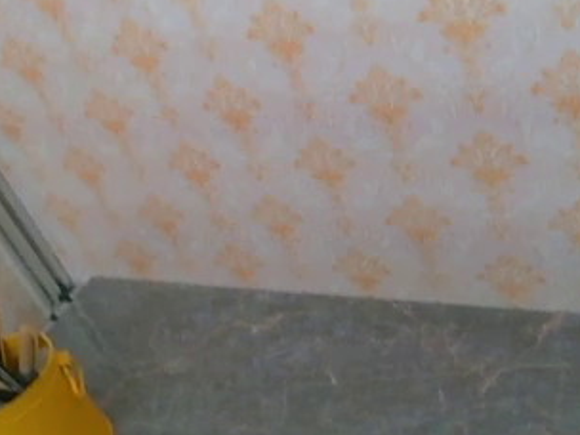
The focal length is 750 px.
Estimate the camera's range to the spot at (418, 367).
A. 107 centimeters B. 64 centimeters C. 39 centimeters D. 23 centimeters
B.
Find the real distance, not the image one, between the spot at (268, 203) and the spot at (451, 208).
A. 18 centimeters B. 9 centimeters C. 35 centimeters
A.
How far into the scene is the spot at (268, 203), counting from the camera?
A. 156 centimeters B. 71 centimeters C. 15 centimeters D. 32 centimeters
B.
